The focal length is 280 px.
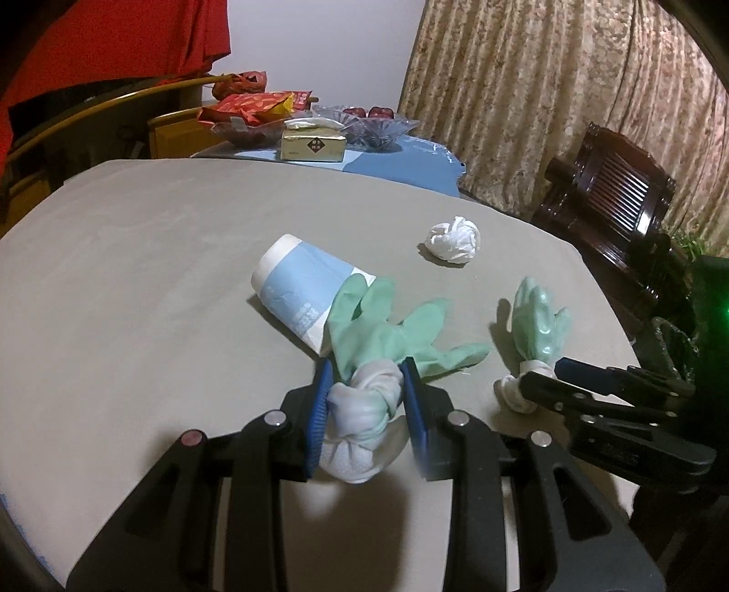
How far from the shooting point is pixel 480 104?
1.637 meters

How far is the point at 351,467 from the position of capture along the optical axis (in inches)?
3.79

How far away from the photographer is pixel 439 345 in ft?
0.669

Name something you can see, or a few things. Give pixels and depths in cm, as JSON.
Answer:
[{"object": "grey desk", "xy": [137, 255], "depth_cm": 21.9}, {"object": "tissue box", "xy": [312, 144], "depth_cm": 44.4}]

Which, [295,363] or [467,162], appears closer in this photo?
[295,363]

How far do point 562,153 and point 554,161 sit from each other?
0.798m

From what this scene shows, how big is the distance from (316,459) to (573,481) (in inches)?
2.97

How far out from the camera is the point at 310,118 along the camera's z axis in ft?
1.421

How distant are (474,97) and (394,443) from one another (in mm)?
2373

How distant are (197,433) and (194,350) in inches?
4.76

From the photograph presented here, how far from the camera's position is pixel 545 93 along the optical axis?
127.6 cm

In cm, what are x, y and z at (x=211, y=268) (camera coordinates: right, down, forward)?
(-14.0, -2.7, 22.4)

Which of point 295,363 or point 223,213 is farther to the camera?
point 223,213

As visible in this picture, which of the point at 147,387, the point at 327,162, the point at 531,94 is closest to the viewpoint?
the point at 147,387

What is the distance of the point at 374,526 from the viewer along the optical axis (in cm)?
10.7

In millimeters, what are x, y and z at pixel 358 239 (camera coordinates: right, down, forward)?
(-9, -62, 292)

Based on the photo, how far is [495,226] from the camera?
389 mm

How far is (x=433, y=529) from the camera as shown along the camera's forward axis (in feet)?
0.353
